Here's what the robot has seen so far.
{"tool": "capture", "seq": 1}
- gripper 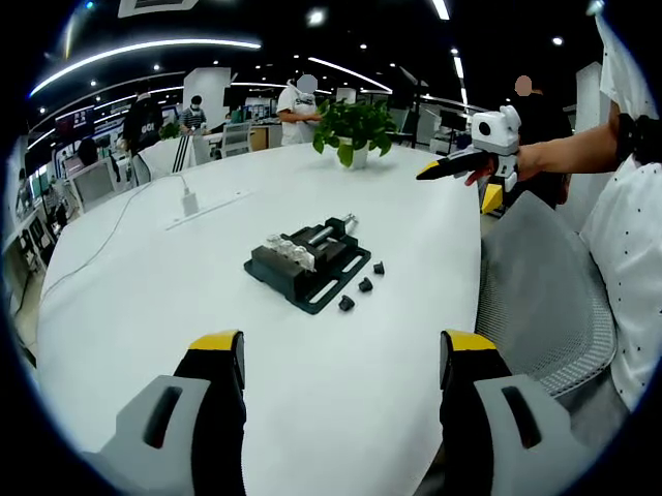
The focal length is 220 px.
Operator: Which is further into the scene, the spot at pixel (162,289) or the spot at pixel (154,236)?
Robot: spot at pixel (154,236)
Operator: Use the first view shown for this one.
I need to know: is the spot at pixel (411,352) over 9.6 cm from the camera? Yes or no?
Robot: Yes.
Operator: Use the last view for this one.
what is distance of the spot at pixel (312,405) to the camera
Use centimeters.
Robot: 15.5
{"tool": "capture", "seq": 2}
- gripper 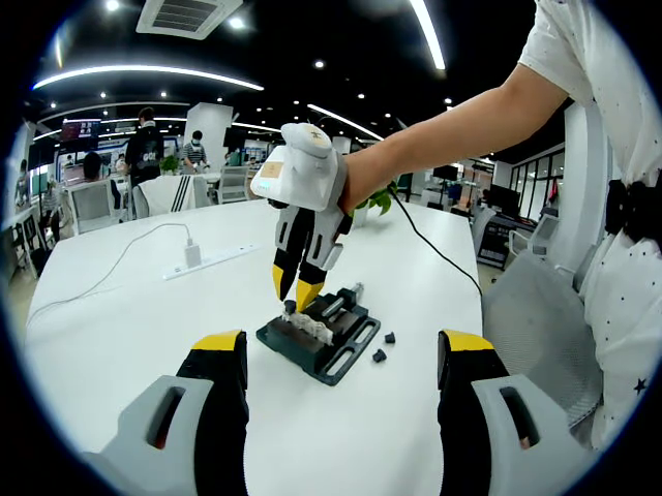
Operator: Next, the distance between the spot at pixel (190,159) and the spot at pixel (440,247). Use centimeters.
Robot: 431.0
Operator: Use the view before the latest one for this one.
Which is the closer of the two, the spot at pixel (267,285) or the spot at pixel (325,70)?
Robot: spot at pixel (267,285)
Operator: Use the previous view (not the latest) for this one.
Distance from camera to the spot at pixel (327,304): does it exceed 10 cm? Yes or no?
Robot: Yes.
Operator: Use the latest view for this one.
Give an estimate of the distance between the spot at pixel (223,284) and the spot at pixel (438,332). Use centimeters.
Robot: 41.9
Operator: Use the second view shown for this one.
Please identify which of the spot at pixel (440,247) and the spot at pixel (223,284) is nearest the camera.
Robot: spot at pixel (223,284)
